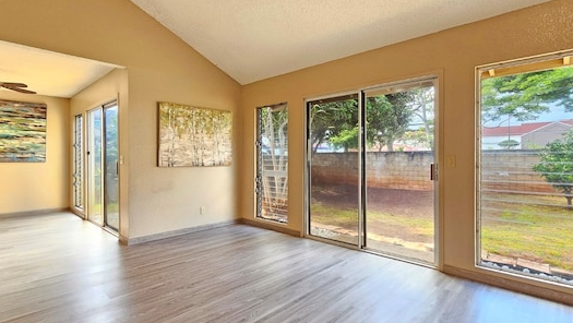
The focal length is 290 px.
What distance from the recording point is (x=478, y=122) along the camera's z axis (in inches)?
113

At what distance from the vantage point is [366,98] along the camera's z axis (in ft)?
12.5

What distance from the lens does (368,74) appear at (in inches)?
145

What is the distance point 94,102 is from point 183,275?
13.2 feet

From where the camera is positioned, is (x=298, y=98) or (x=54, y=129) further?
(x=54, y=129)

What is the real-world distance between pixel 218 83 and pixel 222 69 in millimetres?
257

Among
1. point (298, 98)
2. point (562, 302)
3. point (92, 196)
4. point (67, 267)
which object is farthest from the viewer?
point (92, 196)

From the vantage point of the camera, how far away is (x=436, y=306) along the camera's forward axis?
7.71ft

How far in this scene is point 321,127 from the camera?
14.2 ft

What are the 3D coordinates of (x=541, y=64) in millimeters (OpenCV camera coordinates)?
(2323, -881, 2570)

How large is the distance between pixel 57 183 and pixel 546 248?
8.45 metres

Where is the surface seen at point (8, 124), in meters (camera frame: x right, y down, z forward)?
(-5.57, -0.74, 5.91)

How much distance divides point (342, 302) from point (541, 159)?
222cm

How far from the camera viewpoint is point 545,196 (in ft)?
8.50

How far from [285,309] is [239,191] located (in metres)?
3.29

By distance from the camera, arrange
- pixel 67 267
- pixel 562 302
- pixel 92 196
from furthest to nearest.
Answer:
pixel 92 196 → pixel 67 267 → pixel 562 302

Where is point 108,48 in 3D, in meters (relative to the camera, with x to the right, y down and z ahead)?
(-2.33, -1.48, 3.82)

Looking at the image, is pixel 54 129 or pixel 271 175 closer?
pixel 271 175

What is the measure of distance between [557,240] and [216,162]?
4463 mm

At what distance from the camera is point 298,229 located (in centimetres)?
453

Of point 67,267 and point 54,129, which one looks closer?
point 67,267

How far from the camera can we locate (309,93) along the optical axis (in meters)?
4.38

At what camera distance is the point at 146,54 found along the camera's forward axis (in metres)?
4.20
